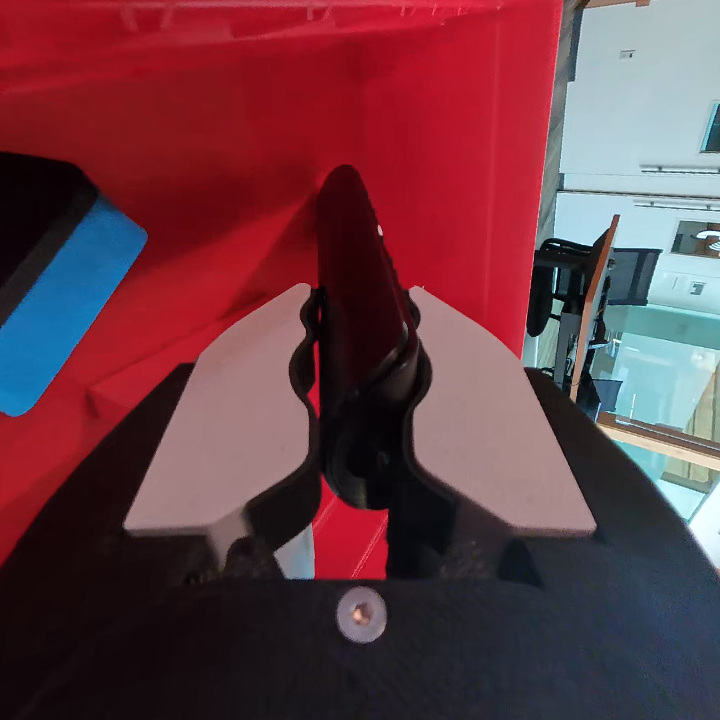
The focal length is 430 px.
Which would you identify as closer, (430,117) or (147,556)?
(147,556)

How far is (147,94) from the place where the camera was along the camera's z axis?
0.448ft

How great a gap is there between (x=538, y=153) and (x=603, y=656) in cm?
21.7

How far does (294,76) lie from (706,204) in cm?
529.1

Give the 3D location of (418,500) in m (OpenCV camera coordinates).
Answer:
(0.010, 0.023, 0.075)

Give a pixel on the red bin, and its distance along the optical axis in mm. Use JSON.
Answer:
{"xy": [237, 83], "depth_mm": 163}

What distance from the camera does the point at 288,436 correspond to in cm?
7.9

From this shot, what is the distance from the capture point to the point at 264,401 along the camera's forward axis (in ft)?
0.280

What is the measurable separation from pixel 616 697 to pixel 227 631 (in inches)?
1.63

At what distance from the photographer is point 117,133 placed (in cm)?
13.3

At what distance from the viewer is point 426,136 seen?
0.226 metres

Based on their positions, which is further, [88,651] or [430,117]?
[430,117]

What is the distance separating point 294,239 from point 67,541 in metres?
0.179

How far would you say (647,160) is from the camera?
13.048 feet

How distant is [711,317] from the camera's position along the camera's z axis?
4824 mm

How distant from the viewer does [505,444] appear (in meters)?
0.078

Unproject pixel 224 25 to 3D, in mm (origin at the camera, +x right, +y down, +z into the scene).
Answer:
(-30, -73, 87)
